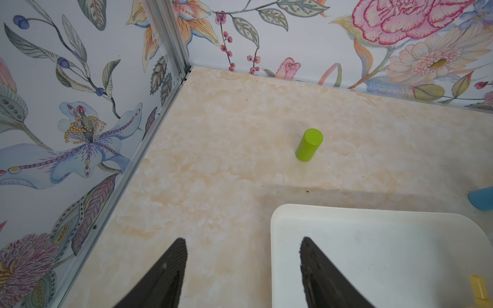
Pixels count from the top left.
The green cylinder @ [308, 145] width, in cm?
2.8
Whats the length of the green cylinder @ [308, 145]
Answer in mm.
61
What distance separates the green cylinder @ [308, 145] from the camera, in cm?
27.0
